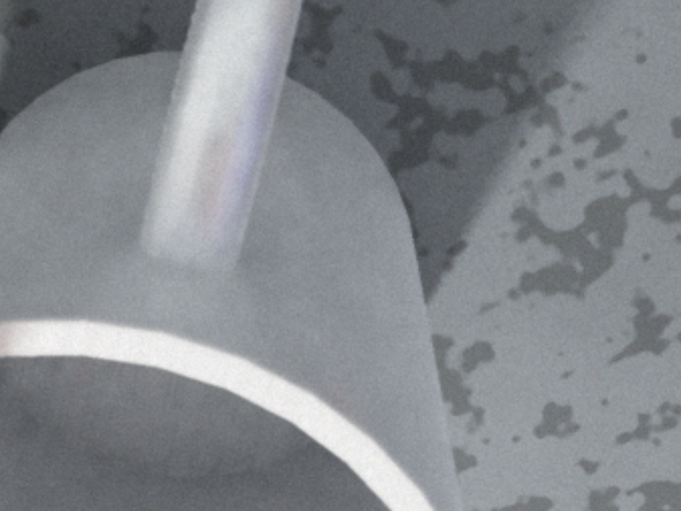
How far off is the mug at 116,483 from whoever took this picture? (in millimetres) Number only.
239
Is the spot at pixel 47,346 further back in the scene than the spot at pixel 391,128?
No
Does the spot at pixel 219,390 or the spot at pixel 3,174 sit farther from the camera?
spot at pixel 219,390
How far is the spot at pixel 152,13 from the mug at 116,483? (in millimetres) Number only.
80
Give me the range from the camera to the spot at pixel 344,497. (in millimetres) Number only.
216
